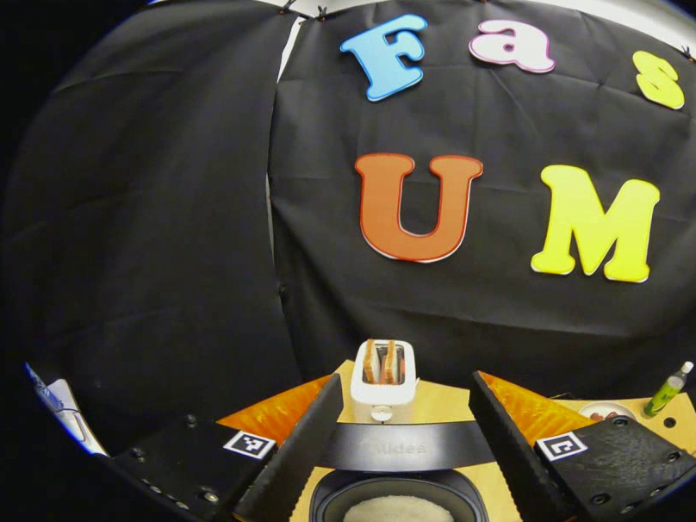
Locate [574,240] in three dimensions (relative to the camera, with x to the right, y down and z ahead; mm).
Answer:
(497, -55, 460)

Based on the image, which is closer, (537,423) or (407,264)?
(537,423)

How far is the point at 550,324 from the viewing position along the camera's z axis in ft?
1.68

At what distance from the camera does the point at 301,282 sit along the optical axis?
824 mm

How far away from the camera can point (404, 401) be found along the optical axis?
392 mm

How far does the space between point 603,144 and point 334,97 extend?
2.364 feet

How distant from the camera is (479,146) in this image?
526mm

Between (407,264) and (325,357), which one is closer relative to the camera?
(407,264)

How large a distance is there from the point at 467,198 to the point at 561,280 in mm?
314

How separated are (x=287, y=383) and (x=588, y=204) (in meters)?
1.09

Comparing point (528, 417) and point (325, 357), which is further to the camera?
point (325, 357)

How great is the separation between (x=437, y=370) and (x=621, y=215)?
66.3cm

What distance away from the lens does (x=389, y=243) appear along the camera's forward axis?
2.226ft

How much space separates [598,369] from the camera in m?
0.46

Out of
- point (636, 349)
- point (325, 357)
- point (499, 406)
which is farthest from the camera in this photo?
point (325, 357)

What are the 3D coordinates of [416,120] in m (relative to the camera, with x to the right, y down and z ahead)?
(0.147, -0.396, 0.582)

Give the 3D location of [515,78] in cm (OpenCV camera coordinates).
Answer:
(35.6, -50.6, 42.6)

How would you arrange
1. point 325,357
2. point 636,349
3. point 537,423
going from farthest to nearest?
point 325,357
point 636,349
point 537,423

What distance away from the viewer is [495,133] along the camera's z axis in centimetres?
49.8

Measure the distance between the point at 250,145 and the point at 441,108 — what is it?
1.689 ft

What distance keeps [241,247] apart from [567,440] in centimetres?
77.8

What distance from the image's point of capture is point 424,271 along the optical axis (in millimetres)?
644

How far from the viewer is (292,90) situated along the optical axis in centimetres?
69.0
